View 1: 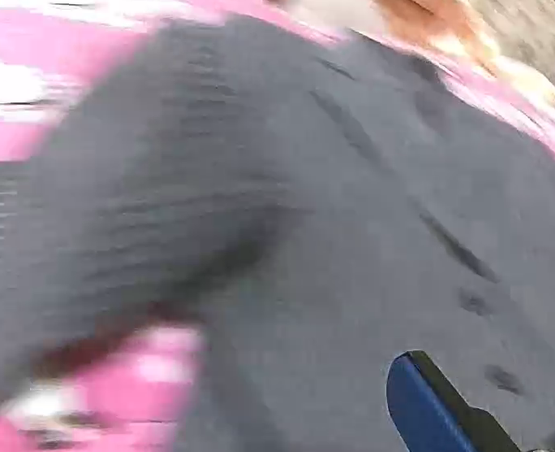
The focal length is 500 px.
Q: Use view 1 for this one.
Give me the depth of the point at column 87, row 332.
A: 19.2 centimeters
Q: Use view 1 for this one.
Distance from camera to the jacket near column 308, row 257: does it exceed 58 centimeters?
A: No
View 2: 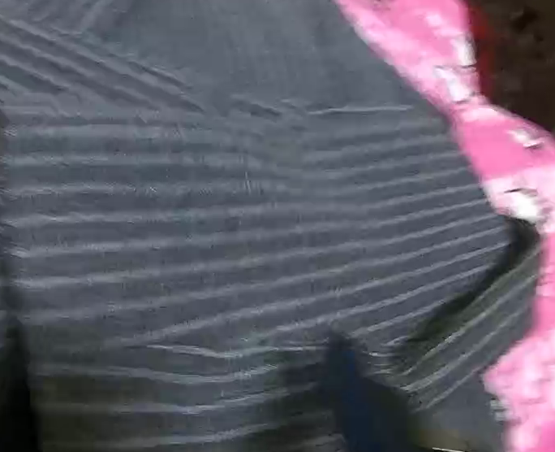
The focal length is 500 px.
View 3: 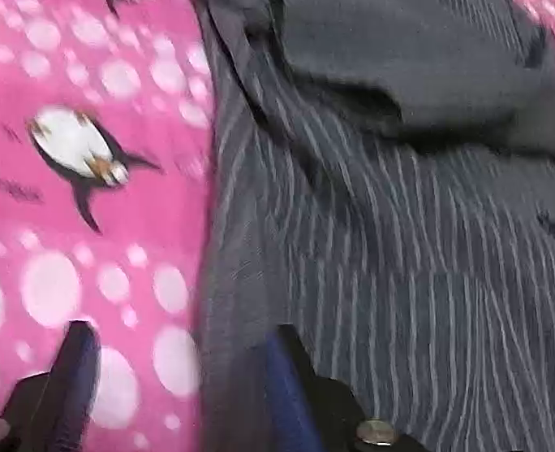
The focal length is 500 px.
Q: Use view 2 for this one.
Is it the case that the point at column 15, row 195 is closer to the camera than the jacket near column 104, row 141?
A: Yes
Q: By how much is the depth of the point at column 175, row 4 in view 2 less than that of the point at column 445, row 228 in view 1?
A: 15.9 centimeters
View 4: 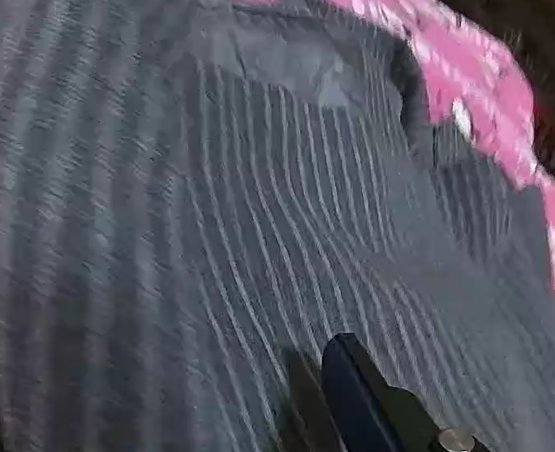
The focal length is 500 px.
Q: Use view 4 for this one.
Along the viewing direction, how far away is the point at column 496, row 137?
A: 48.7 centimeters
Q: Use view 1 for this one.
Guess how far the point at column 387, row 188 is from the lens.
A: 37.2 centimeters
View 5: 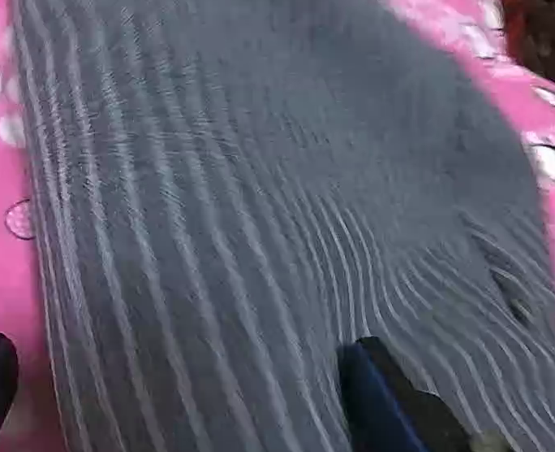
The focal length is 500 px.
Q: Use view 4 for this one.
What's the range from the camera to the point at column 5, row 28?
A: 9.1 centimeters
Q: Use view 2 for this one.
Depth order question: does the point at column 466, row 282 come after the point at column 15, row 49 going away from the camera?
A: Yes
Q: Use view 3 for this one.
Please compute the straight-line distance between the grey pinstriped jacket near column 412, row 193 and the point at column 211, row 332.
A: 12.1 centimeters
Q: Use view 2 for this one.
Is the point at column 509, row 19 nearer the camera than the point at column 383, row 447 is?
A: No
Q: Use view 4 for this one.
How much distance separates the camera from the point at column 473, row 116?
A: 43.6 centimeters
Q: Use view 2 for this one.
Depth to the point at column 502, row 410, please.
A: 26.5 centimeters
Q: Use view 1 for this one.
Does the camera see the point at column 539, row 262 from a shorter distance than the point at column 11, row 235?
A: No
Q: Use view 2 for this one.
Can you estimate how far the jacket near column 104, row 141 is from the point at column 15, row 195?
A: 3.1 centimeters
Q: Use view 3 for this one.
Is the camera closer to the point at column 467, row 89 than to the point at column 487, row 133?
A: Yes
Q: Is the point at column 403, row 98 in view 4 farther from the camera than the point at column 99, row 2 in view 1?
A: No
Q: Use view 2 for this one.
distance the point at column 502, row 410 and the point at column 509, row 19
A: 79.5 centimeters
